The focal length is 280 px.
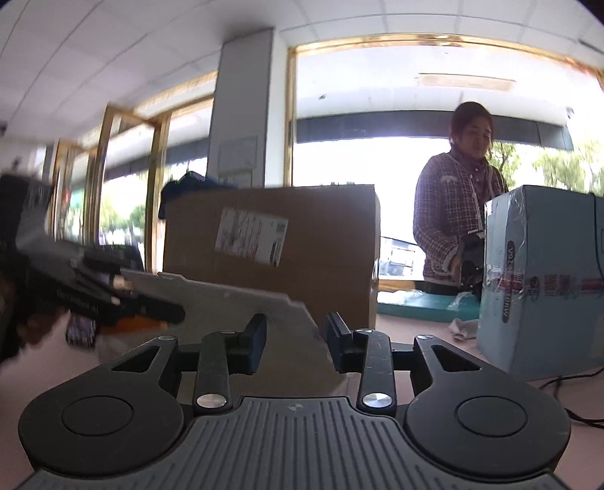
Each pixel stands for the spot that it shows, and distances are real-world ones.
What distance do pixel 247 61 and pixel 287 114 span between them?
558 millimetres

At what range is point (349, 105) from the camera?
3.203m

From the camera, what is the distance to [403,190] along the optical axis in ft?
10.672

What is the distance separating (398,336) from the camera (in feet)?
1.804

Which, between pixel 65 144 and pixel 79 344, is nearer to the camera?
pixel 79 344

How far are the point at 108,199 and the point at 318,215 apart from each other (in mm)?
3926

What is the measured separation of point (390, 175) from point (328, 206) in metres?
3.216

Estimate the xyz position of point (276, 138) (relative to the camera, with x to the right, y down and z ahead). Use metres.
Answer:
(-0.118, -0.843, 1.943)

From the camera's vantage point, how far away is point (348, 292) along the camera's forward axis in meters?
0.415

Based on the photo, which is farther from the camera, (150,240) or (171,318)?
(150,240)

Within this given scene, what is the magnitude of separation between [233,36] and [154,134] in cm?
145.2

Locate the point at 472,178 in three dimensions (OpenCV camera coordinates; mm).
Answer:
(715, -297, 934)

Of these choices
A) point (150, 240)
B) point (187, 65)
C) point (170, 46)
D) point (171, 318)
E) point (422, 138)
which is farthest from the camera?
point (422, 138)

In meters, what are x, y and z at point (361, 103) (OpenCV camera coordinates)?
(0.866, -1.888, 3.120)

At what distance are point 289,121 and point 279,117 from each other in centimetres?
18.7

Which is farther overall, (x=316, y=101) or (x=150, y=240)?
(x=316, y=101)

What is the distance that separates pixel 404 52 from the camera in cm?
201.6

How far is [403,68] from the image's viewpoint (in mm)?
2278

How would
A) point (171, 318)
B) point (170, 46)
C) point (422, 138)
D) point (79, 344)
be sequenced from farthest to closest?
point (422, 138)
point (170, 46)
point (79, 344)
point (171, 318)

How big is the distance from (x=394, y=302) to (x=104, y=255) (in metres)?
0.689

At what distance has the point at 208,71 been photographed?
2320mm

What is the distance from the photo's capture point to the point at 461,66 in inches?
78.18

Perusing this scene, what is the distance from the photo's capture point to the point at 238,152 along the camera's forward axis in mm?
1852
